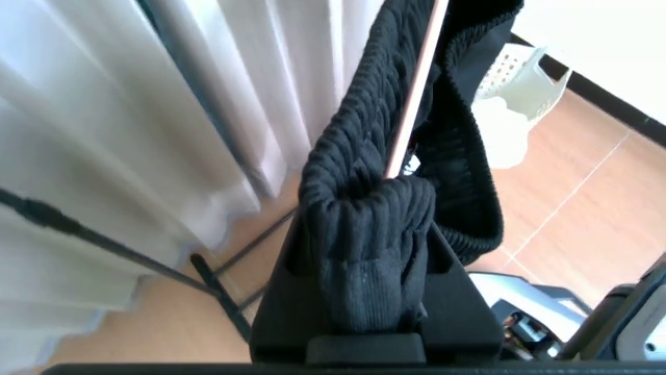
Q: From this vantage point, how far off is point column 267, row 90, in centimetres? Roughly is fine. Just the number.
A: 93
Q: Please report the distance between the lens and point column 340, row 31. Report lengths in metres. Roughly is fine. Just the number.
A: 0.94
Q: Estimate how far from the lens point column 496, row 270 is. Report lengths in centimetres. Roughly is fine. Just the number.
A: 119
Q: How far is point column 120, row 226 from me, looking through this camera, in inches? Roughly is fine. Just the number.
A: 36
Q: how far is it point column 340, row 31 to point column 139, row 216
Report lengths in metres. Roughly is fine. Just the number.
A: 0.76
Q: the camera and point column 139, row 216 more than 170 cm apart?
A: no
